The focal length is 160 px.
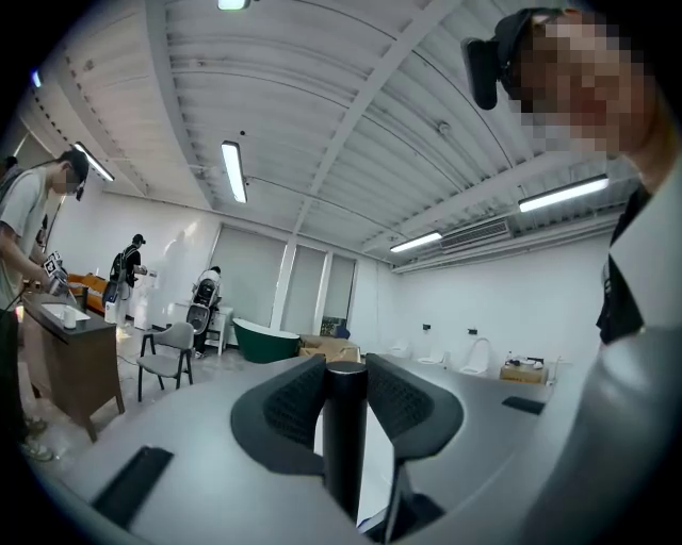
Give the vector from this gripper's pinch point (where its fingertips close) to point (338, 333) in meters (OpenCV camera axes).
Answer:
(-0.120, 1.318, 3.545)

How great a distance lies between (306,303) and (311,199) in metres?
2.384

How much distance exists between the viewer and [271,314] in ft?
11.070

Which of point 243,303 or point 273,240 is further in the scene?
point 273,240

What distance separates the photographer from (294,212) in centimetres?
307.9

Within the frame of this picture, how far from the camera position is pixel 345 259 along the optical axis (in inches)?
173.28

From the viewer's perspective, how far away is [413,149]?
1422 mm

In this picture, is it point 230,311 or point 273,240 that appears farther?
point 273,240

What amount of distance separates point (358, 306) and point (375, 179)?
3056 mm

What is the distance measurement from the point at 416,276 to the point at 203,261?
208.20 inches

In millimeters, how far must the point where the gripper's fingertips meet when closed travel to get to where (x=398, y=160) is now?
2158

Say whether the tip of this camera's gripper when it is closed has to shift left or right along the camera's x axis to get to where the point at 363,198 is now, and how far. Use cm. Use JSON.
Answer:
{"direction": "right", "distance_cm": 32.4}

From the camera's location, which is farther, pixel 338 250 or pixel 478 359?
pixel 338 250

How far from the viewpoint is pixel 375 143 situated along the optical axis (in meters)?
1.457

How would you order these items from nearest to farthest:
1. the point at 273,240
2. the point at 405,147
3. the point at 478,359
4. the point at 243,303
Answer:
the point at 405,147, the point at 478,359, the point at 243,303, the point at 273,240

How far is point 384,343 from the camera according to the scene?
4.322 metres

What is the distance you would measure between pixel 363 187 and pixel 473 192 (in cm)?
150.9

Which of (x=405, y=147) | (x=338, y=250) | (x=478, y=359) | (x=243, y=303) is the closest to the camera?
(x=405, y=147)

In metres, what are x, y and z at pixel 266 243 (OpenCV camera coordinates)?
(-1.789, -0.753, 3.562)

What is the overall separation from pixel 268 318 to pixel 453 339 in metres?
4.055

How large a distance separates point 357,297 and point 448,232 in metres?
2.617

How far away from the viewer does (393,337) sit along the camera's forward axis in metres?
4.479

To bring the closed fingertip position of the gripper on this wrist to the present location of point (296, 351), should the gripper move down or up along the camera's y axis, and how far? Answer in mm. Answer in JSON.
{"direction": "down", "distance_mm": 1428}

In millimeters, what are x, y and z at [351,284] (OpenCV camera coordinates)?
(216, 260, 4359)

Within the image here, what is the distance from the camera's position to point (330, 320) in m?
3.974

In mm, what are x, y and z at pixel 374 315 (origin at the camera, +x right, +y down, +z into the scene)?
(864, 1116, 4335)

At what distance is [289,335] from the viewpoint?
2956mm
